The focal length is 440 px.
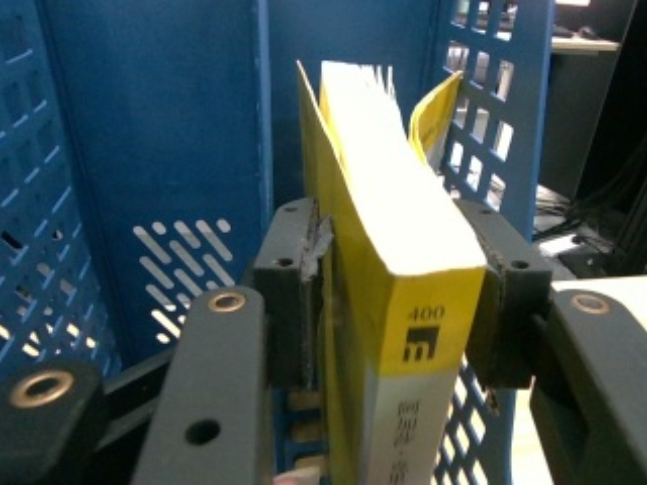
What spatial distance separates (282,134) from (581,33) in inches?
64.26

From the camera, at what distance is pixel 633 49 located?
1278 millimetres

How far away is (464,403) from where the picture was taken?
0.190m

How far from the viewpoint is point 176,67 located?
194 millimetres

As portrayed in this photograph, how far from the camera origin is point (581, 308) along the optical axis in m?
0.071

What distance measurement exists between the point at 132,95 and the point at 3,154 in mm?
66

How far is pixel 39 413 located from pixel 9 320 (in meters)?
0.107

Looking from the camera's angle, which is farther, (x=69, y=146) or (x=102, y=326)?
(x=102, y=326)

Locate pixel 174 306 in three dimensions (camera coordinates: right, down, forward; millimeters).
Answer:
(-86, 37, 264)

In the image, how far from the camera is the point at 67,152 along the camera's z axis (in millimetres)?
196

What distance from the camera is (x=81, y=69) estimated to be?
0.189 meters

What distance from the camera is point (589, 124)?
1.512m

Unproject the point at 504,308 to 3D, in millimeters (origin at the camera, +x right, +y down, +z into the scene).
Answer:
(34, 12, 80)

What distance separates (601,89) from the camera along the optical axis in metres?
1.422

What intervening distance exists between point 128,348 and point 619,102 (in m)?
1.655

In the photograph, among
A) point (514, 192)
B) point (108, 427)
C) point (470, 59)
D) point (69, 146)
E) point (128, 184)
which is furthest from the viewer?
point (128, 184)

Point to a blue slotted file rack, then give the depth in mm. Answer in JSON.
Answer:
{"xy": [130, 160], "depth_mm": 213}

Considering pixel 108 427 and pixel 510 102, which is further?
pixel 510 102
